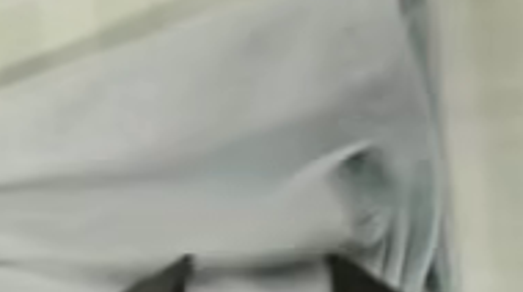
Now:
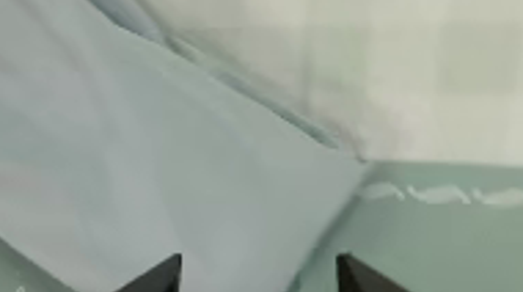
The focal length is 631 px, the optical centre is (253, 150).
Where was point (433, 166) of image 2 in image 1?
out of view
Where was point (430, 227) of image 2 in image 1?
out of view
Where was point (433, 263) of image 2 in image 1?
out of view
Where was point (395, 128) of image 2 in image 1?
out of view
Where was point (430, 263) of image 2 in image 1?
out of view
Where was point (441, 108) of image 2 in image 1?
out of view
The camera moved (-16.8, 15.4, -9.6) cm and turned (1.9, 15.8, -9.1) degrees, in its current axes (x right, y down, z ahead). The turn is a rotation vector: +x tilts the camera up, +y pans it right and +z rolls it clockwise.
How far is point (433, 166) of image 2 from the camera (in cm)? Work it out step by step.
Same point in image 1: out of view, so can't triangulate
Depth ≈ 35.6 cm
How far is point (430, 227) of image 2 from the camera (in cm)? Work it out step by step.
Same point in image 1: out of view, so can't triangulate
Depth ≈ 35.8 cm
